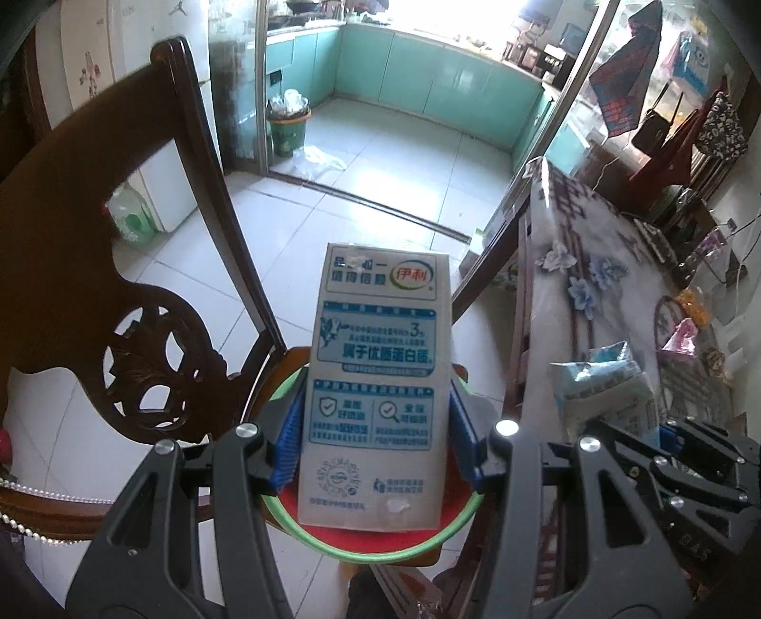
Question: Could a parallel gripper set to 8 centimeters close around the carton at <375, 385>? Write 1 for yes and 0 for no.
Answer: 1

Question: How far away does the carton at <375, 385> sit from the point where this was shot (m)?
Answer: It's about 0.097 meters away.

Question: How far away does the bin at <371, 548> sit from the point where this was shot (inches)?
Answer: Around 8.7 inches.

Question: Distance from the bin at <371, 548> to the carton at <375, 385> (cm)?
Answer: About 26.1 centimeters apart.

